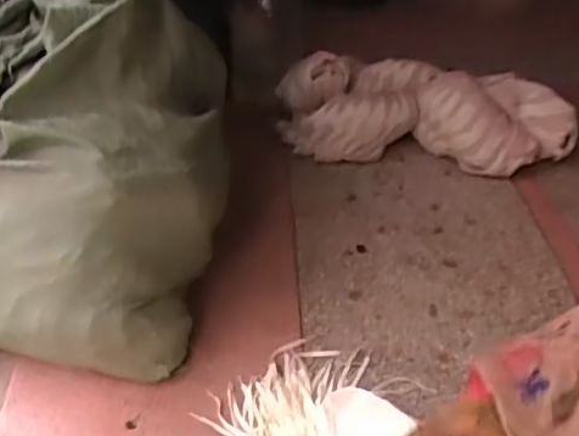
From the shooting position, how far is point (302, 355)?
1.207 m

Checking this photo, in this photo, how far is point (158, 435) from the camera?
1.078 meters

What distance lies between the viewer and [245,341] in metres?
1.214

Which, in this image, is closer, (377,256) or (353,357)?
(353,357)

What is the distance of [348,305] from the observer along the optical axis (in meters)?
1.323

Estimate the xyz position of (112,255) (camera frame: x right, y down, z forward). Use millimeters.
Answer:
(-279, 59, 1075)

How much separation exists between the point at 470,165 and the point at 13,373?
114.5cm

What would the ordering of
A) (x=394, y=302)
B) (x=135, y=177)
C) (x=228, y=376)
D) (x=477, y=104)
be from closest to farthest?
(x=135, y=177)
(x=228, y=376)
(x=394, y=302)
(x=477, y=104)

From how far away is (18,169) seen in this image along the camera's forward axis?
1.056 meters

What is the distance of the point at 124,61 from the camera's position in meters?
1.096

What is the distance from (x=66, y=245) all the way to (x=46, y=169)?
0.120 meters

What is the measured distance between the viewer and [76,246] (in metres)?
1.071

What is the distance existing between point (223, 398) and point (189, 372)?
0.085 meters

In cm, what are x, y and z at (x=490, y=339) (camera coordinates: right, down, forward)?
(37.8, 22.8, 127.8)

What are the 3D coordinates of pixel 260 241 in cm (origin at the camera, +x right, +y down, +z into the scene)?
(-6.2, 5.2, 147.7)

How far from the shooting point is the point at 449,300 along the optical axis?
134.6 cm

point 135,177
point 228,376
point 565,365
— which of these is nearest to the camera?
point 565,365

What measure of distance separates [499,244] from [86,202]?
34.73 inches

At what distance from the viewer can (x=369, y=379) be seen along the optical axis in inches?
46.30

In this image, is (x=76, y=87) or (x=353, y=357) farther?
(x=353, y=357)

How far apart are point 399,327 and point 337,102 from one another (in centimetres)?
75.3

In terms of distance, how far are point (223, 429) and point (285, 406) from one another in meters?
0.106

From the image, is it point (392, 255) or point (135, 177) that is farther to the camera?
point (392, 255)
